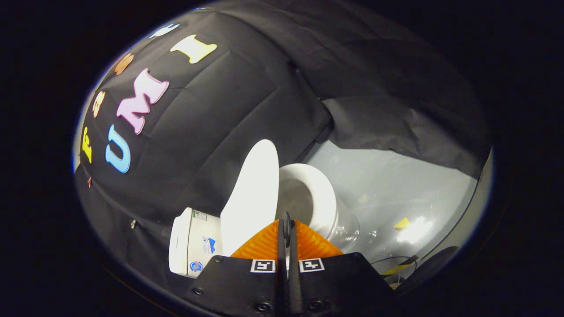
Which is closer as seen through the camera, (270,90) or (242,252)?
(242,252)

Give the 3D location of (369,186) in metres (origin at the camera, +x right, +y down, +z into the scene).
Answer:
(0.432, 0.131, 0.653)

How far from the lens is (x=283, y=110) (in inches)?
28.32

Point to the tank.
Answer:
(193,240)

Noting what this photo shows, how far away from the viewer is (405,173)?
0.543 metres

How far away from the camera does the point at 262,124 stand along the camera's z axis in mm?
716

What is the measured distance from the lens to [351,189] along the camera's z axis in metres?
0.720

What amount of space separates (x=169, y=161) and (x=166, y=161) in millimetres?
19

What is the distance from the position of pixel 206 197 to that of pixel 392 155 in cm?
115.9

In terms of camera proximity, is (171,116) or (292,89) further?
(292,89)

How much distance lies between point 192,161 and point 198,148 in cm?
9.8

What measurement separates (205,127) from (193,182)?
15.15 inches

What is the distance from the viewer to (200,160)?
2.238 ft

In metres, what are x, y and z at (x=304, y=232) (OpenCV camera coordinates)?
(0.015, 0.065, 0.108)

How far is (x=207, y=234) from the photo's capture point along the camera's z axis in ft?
1.347

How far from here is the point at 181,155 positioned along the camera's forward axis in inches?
24.63

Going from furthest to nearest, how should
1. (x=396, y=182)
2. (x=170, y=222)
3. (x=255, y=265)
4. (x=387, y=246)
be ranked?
(x=170, y=222)
(x=396, y=182)
(x=387, y=246)
(x=255, y=265)

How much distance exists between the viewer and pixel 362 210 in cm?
60.2
